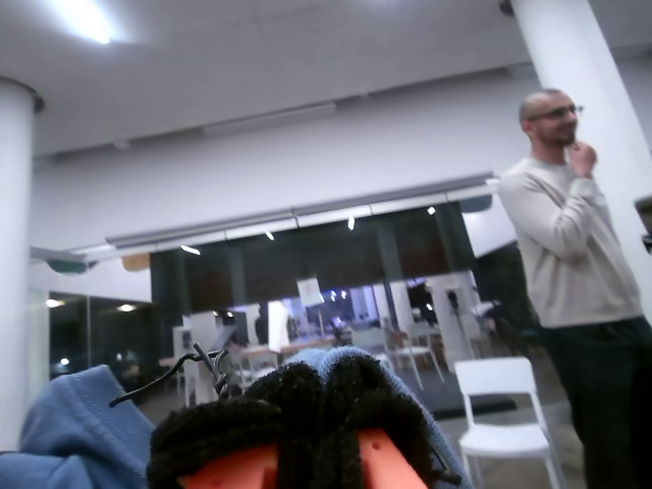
**Question:** The surface at (386, 116) — depth in feet?
**Answer:** Approximately 9.6 feet.

**Question:** Check whether the distance from the camera to the surface at (329, 228) is below 5 feet. (yes/no)
**Answer:** No.

**Question:** The surface at (103, 308): less than 6 feet from camera? (yes/no)
**Answer:** No.

**Question:** How far back from the lens is the surface at (400, 144) in feet?
**Answer:** Approximately 9.5 feet.

